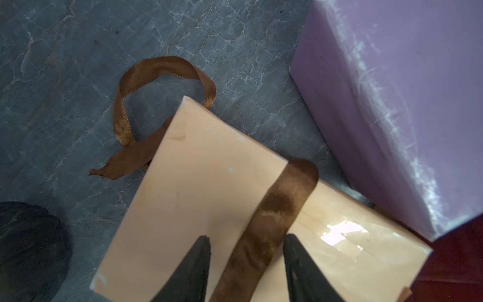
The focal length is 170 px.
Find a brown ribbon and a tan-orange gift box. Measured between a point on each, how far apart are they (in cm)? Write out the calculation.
Brown ribbon: at (287, 194), depth ≈ 9.5 cm
Tan-orange gift box: at (212, 173), depth ≈ 10.2 cm
Offset in the image plane ≈ 4.5 cm
Depth offset = 10.2 - 9.5 = 0.7 cm
Distance = √(offset in the image plane² + depth offset²) = √(4.5² + 0.7²) = 4.6 cm
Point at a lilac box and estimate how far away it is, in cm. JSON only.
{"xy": [386, 68], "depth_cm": 8.2}
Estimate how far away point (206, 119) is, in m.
0.099
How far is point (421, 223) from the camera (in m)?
0.088
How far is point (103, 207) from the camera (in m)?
0.169
